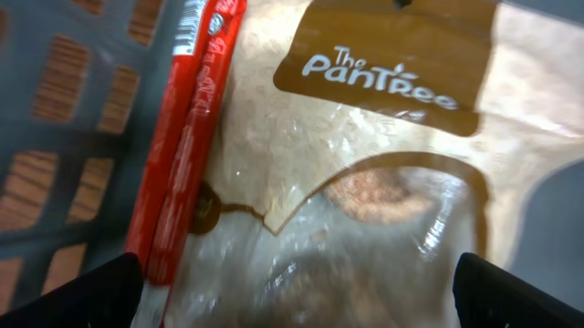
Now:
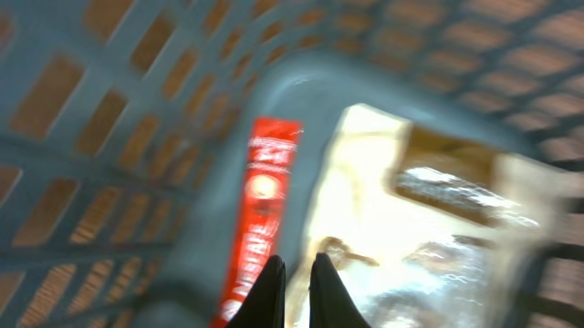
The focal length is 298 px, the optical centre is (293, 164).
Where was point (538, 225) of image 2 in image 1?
out of view
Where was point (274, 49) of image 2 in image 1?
out of view
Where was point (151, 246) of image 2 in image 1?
[82, 133]
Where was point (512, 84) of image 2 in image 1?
out of view
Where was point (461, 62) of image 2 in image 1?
out of view
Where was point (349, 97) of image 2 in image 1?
out of view
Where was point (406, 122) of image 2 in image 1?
out of view
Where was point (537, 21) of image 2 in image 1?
out of view
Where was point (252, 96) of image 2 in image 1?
out of view
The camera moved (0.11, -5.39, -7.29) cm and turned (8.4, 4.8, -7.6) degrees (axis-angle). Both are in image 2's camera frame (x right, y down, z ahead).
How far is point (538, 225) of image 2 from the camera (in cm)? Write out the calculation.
Same point in image 1: out of view, so can't triangulate
Depth ≈ 20.3 cm
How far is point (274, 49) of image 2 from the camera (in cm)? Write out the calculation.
Same point in image 1: out of view, so can't triangulate
Depth ≈ 19.6 cm
